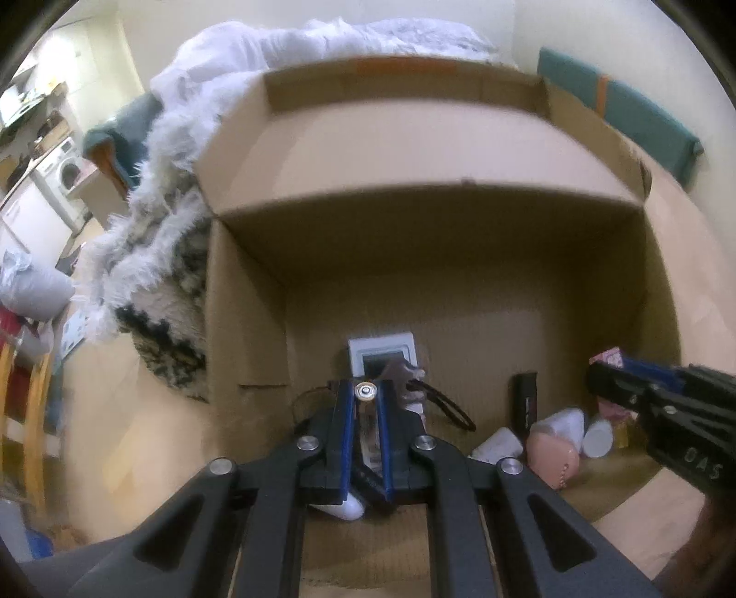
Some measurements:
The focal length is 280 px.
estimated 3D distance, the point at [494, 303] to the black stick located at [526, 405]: 8.4 cm
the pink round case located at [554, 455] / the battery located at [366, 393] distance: 13.7 cm
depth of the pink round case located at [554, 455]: 13.6 cm
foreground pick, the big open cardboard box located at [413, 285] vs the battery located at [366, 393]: the battery
